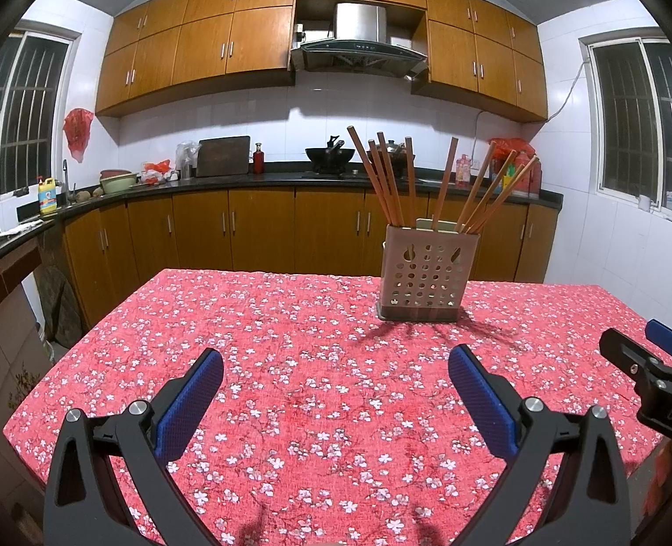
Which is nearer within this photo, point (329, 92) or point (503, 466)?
point (503, 466)

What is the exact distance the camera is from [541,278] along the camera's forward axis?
5.628 ft

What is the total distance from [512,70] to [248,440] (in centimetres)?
244.4

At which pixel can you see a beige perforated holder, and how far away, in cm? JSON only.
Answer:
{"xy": [426, 275], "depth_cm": 36.5}

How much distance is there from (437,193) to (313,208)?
72.1cm

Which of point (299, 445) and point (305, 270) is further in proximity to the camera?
point (305, 270)

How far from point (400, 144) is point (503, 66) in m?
1.138

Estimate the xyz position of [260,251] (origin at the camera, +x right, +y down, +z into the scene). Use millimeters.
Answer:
(-429, -123, 1507)

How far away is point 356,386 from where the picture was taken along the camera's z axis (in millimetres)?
271

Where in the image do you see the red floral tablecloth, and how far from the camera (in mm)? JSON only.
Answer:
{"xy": [293, 337], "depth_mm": 347}

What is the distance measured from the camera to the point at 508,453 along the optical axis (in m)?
0.052

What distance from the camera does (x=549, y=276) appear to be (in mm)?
1658

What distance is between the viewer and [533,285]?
54.0 centimetres

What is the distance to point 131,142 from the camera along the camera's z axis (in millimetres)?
1641

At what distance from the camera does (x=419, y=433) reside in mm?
210

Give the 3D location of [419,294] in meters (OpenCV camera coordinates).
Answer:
(0.122, 0.032, 0.381)

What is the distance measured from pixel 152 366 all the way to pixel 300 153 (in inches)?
73.00

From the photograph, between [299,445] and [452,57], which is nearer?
[299,445]

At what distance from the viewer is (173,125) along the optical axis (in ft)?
5.423
